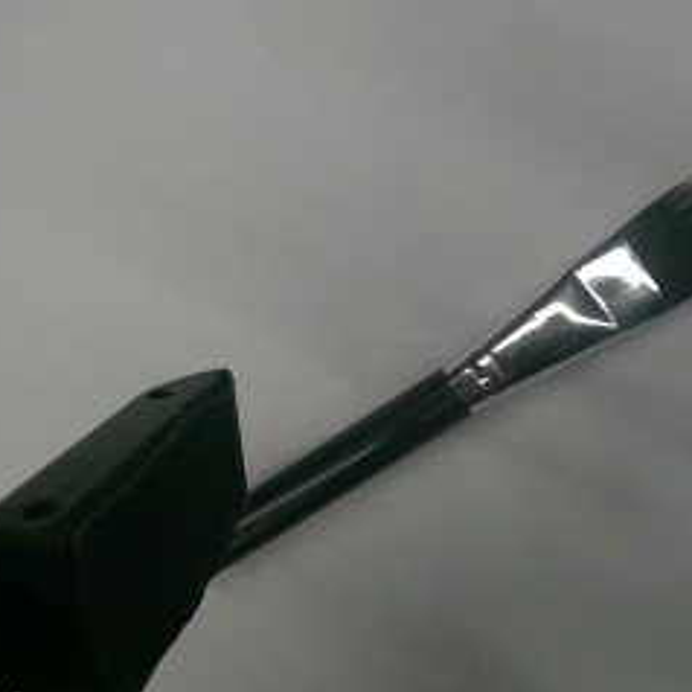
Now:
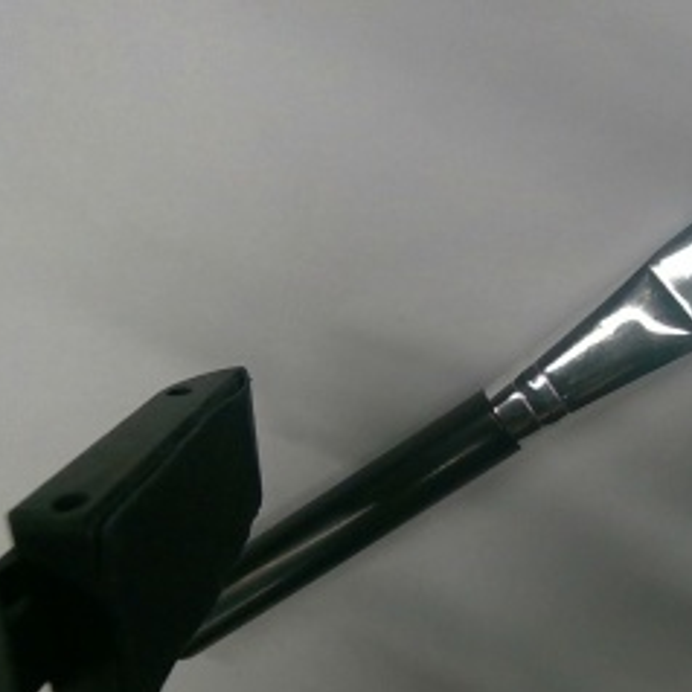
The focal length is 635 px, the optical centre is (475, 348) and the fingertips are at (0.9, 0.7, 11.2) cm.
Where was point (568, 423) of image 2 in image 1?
[510, 394]
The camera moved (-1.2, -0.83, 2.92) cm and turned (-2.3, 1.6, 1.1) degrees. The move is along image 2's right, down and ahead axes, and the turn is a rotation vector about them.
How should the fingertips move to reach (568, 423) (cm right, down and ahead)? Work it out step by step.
In image 1: (510, 394)
Lens distortion: small
Corrected for the turn = (510, 394) rotated by (2.3, -1.6, -1.1) degrees = (493, 368)
Shift in x = 493 − 568 = -75 px
Pixels from centre = 493 − 475 = 18 px
Depth = (focal length × move right − pixels from centre × move ahead) ÷ shift = (635 × (-1.2) − 18 × 2.92) ÷ (-75) = (-762 − 52.56) ÷ (-75) = -814.56 ÷ (-75) = 10.9 cm
Right of the camera = (x − centre x) × depth ÷ focal length = (568 − 475) × 10.9 ÷ 635 = 1.6 cm
Down from the camera = (y − centre y) × depth ÷ focal length = (423 − 348) × 10.9 ÷ 635 = 1.3 cm
Offset = (right, down, depth) − fingertips = (1.6, 1.3, 10.9) − (0.9, 0.7, 11.2) = (0.7, 0.6, -0.3) cm
Between the fingers? yes
